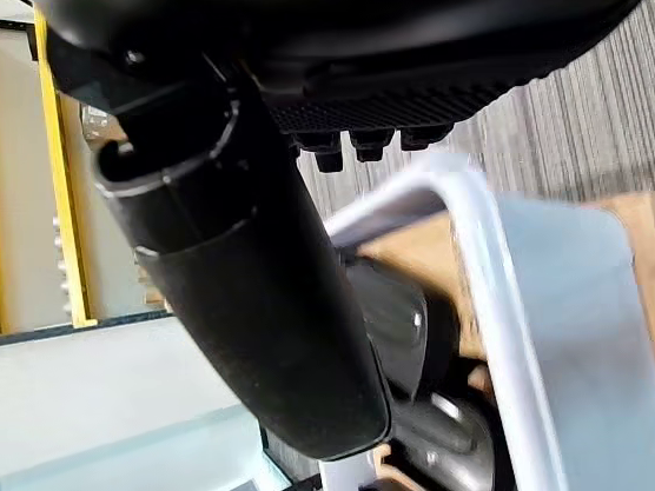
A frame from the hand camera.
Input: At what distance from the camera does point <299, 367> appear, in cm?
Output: 6.6 cm
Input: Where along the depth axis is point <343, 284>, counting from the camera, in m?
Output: 0.072 m
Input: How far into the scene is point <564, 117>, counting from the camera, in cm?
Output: 59.4 cm
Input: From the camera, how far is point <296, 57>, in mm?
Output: 50 mm
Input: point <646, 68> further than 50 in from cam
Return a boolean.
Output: false
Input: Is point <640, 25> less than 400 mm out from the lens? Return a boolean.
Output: false
